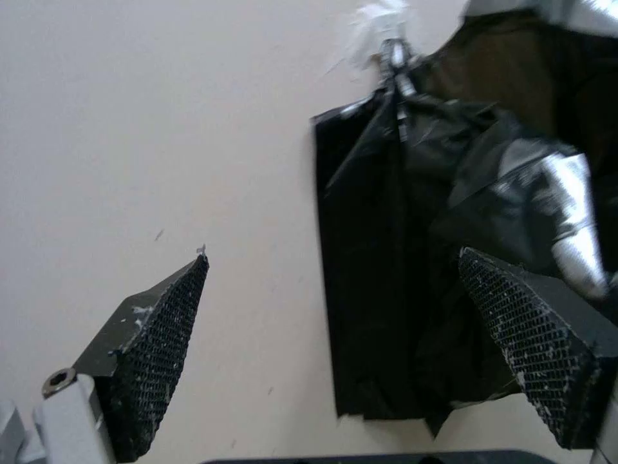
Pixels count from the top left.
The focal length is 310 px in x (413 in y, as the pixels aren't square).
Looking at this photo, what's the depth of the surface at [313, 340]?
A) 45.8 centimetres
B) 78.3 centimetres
A)
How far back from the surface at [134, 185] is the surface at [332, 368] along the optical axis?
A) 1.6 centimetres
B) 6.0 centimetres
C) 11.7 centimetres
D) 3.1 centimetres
B)
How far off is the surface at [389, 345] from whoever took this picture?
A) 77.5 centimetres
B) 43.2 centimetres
B)
